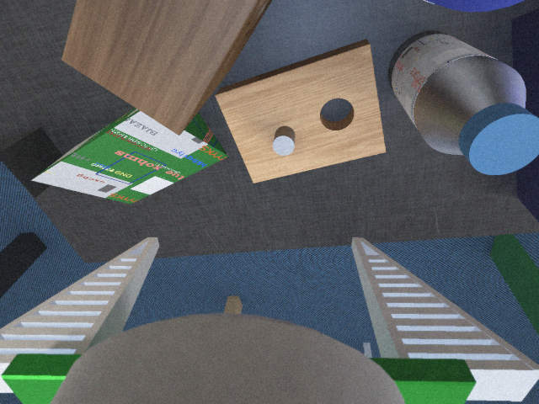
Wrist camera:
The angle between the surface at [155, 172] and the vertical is 52°.
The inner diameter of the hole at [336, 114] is 27 mm.
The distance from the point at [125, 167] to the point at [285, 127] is 150 mm.
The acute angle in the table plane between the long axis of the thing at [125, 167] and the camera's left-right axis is 30°.
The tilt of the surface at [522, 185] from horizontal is 90°.
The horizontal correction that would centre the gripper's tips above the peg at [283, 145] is 29 mm.
